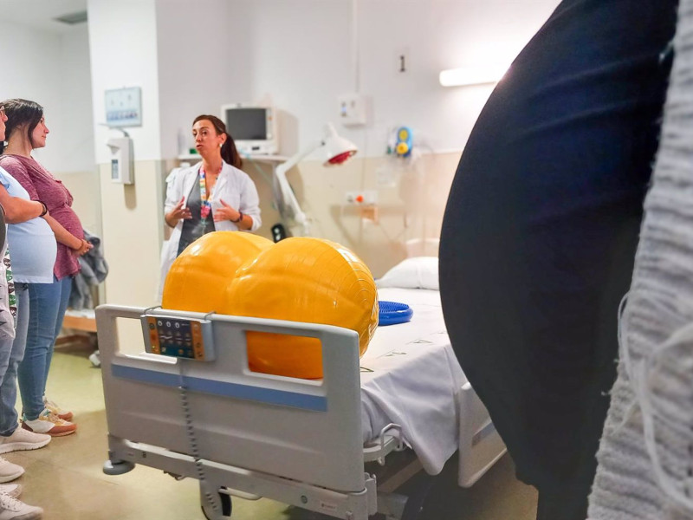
Q1. What's the depth to the white pillow at x=412, y=274? (in metres) Just the number.
A1. 4.54

Q2. What's the depth to the surface at x=553, y=309? (in metres) Just the number.
A2. 1.92

Q3. What's the depth to the bed remote control at x=178, y=337? (in metres) Just the number.
A3. 2.89

Q4. What's the depth to the surface at x=552, y=102? (in metres) Just the number.
A4. 1.90

Q5. What's the depth to the surface at x=216, y=275? (in metres) Just the number.
A5. 2.98

Q6. What's the depth to the surface at x=201, y=51? (in metres) Just the number.
A6. 5.41

